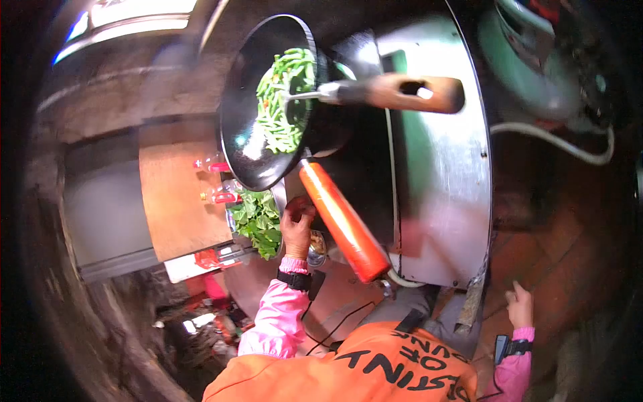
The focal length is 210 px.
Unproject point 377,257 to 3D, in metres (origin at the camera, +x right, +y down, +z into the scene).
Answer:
(0.036, 0.049, 0.177)

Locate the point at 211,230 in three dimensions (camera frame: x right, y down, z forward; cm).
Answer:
(-62.1, 13.4, 87.8)

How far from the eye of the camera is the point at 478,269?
348 millimetres

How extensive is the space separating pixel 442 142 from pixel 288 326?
47.4 centimetres

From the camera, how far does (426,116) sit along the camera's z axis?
37.2cm

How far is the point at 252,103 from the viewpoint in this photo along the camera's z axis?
44.1cm

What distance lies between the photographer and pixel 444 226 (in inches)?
15.25

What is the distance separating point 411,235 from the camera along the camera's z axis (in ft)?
1.470

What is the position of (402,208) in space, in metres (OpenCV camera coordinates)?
(0.149, 0.011, 0.453)

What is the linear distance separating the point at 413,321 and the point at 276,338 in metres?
0.365

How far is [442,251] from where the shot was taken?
39.9 cm

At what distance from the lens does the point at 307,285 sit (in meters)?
0.415

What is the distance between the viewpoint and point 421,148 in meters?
0.394

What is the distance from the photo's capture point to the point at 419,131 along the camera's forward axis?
15.26 inches
